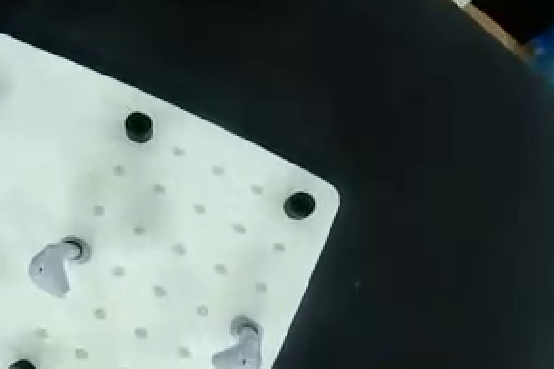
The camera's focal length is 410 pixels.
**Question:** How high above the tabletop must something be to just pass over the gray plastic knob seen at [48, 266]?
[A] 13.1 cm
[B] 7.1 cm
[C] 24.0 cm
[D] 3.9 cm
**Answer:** [D] 3.9 cm

